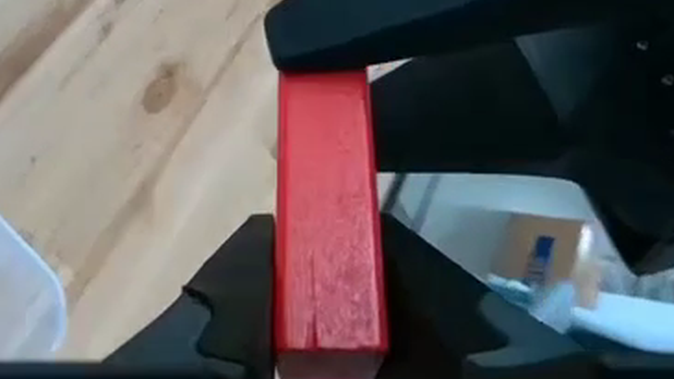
1. Camera distance of the red block seen at (329, 211)? Tell me briefly.
8.7 cm from the camera.
2. How much distance separates the camera from the spot at pixel (163, 204)? Tell me briefly.
Approximately 35.1 cm.
3. Quick one: depth of the spot at pixel (30, 178)? Tell me briefly.
27.9 cm.
4. Tell me if the spot at pixel (45, 63) is nearer to the camera than 13 cm.
no
5. Give the depth of the spot at pixel (124, 150) relative to the camera. Answer in a sentence.
I'd estimate 32.4 cm.
6. Give the 3D distance separating the red block seen at (329, 211) and the spot at pixel (45, 63). Tell me briefly.
Around 24.9 cm.
7. Based on this photo, what's the distance between the spot at pixel (163, 204) and the spot at pixel (30, 178)? Tell me briefly.
8.7 cm or so.
